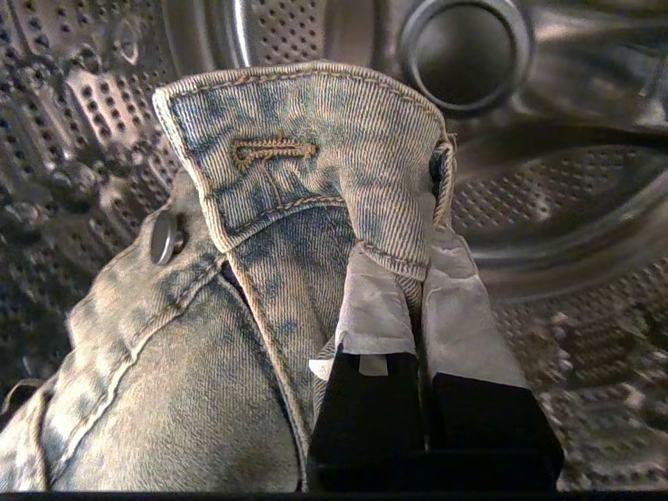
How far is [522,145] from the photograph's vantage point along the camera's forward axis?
47.9 centimetres

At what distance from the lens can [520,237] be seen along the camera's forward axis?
0.525 m

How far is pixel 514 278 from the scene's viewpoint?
0.520 metres

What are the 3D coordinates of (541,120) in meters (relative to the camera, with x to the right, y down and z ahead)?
(0.218, -0.136, 0.455)

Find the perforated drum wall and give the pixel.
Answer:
(653, 314)

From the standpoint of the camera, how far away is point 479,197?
1.735ft

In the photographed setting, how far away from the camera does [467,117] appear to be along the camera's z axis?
460mm

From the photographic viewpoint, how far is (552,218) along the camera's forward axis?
1.658 ft

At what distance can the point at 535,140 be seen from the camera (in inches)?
18.68

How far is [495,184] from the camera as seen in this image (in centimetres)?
51.4
